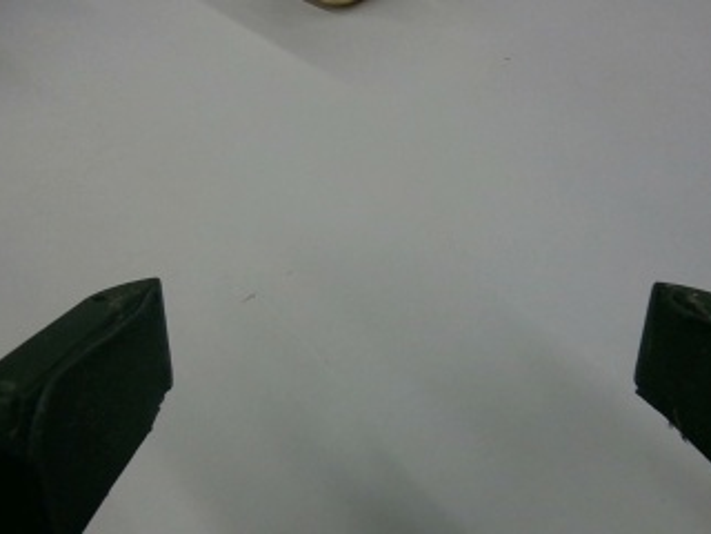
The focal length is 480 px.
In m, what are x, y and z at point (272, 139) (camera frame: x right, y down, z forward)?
(-0.043, -0.066, 0.249)

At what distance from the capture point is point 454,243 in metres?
0.20

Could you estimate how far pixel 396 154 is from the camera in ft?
0.78

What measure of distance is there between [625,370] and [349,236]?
117 millimetres

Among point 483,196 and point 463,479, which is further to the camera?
point 483,196

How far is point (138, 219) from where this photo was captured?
8.63 inches

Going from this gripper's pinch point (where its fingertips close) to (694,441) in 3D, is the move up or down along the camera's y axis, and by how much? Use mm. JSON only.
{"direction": "down", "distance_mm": 22}

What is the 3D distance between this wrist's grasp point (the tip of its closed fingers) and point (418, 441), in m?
0.07

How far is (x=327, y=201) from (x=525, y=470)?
135 millimetres

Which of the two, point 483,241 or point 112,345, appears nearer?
point 112,345

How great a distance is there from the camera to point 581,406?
16.3 centimetres

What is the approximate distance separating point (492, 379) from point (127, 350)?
130mm

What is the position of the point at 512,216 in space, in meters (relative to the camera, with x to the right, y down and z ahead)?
(0.069, -0.022, 0.213)

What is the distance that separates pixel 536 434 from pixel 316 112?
0.19 m

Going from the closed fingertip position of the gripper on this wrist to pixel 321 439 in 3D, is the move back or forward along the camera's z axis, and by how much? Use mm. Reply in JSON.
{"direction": "forward", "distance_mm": 47}

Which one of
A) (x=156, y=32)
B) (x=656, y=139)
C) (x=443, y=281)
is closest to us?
(x=443, y=281)

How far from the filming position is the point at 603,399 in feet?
0.54

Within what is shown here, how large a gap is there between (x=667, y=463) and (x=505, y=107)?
18.2 centimetres

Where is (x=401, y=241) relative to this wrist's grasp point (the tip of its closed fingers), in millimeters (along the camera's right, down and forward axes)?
(9, -17, 94)

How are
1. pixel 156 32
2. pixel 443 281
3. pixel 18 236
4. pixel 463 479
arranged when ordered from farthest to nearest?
pixel 156 32 > pixel 18 236 > pixel 443 281 > pixel 463 479

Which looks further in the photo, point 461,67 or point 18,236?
point 461,67

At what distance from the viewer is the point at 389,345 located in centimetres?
17.8

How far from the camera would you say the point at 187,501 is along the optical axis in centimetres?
15.0

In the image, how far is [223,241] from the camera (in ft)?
0.69

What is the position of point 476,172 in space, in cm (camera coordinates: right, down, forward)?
(5.8, -4.5, 22.9)

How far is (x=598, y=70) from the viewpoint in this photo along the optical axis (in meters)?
0.27

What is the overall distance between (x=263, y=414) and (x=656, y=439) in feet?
0.43
